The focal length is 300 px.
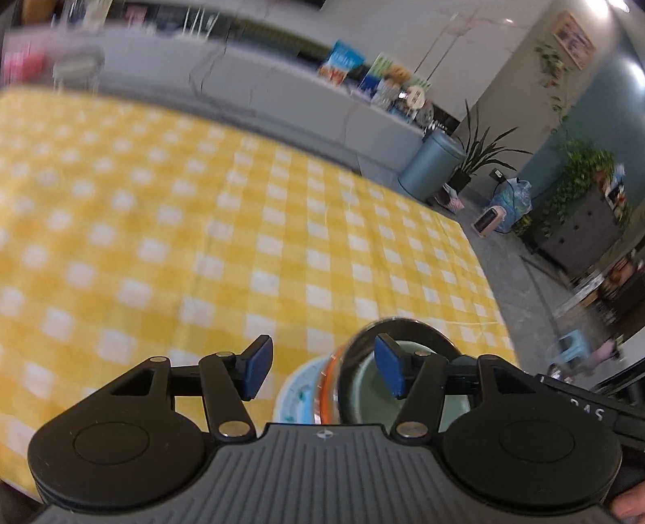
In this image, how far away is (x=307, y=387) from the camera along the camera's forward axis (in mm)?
239

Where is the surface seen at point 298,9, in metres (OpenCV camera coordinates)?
(-0.132, -1.409, 1.246)

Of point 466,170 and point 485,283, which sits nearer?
point 485,283

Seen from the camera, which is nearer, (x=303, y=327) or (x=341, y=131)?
(x=303, y=327)

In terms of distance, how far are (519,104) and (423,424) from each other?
2.415 metres

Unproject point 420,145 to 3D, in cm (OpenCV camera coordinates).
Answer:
(58.8, -70.2, 166.1)

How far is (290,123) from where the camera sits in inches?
61.17

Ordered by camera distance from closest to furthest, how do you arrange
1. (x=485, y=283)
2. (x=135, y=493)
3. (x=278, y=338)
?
(x=135, y=493)
(x=278, y=338)
(x=485, y=283)

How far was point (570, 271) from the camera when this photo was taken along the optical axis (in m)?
2.528

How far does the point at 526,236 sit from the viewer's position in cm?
237.1

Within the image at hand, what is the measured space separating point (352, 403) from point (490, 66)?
2.164 meters

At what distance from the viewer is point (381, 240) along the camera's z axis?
468 mm

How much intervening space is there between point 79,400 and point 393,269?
0.411 metres

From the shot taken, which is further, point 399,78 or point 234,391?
point 399,78

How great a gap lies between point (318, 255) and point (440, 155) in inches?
55.80

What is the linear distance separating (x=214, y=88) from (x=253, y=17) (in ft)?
1.653

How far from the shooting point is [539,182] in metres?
2.080

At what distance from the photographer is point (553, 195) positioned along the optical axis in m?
2.044

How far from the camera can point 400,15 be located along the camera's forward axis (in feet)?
4.144

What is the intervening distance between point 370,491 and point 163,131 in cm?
51.3

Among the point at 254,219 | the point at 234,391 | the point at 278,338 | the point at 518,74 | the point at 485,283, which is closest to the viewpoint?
the point at 234,391

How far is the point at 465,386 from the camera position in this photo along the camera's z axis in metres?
0.086

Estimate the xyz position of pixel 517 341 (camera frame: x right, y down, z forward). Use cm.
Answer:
(98.3, 39.7, 125.7)
